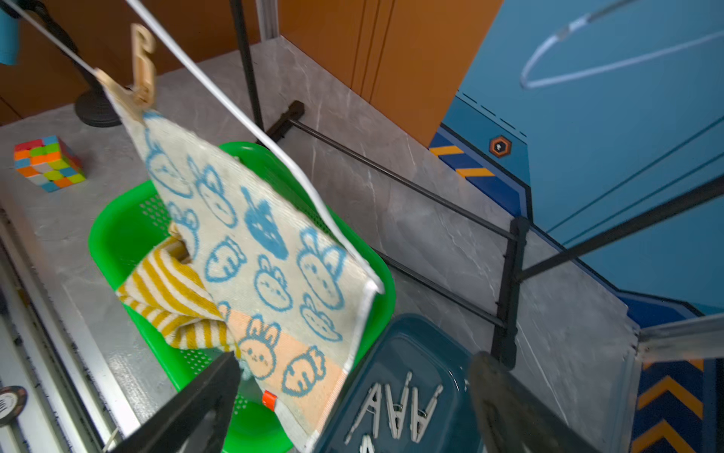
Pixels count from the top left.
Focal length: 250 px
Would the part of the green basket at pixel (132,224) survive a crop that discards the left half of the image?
no
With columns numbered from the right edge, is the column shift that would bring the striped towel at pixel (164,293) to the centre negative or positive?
negative
